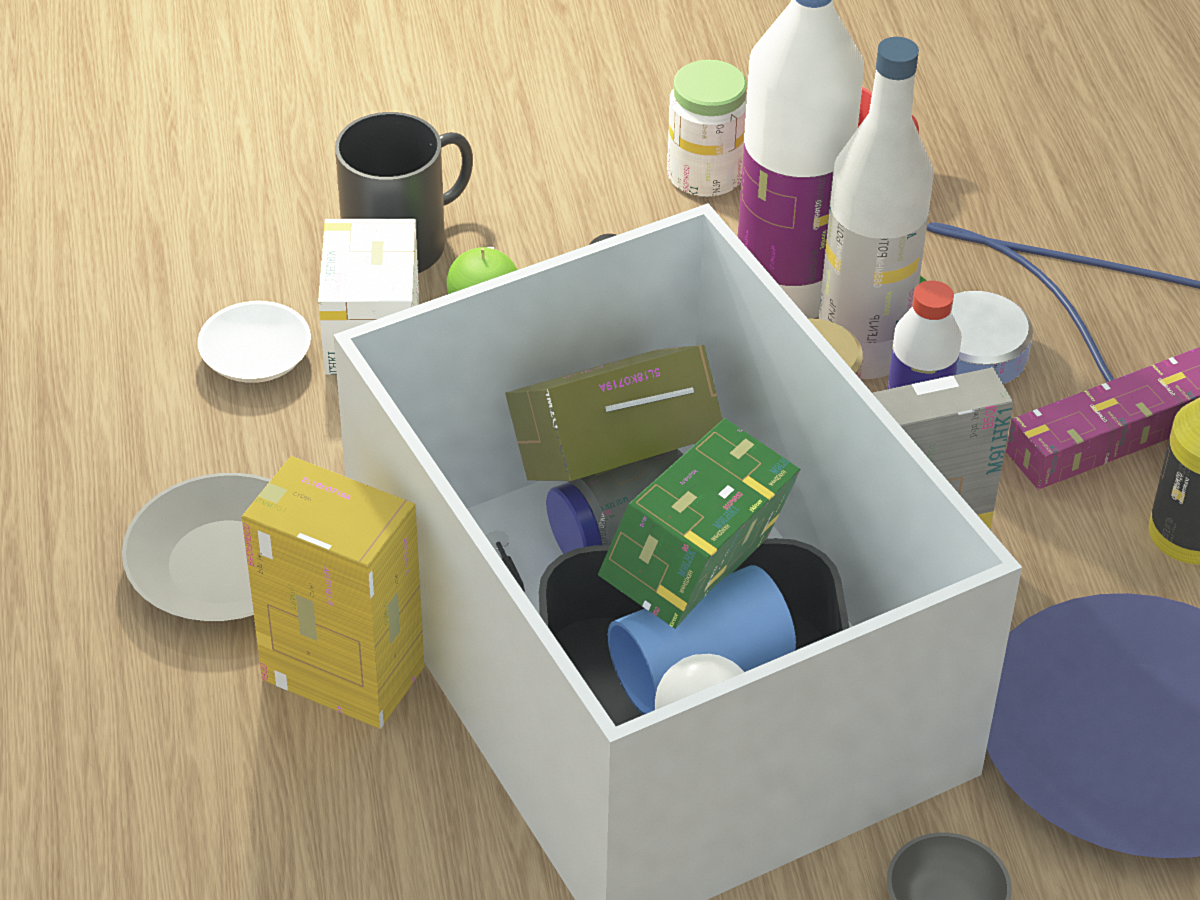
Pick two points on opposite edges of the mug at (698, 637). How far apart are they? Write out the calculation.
Real span ≈ 13.0 cm
Opposite edges: (617, 672), (785, 602)
Span in pixels = √((785 − 617)² + (672 − 602)²) = 182 px
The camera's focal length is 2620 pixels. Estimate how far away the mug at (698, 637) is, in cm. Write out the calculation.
Depth = focal length × real span / span in pixels = 2620 × 13.0 / 182 = 187.1 cm
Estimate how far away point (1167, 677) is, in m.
1.89
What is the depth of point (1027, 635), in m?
1.90
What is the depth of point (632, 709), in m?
1.86
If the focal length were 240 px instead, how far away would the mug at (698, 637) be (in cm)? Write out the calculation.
Depth = focal length × real span / span in pixels = 240 × 13.0 / 182 = 17.1 cm
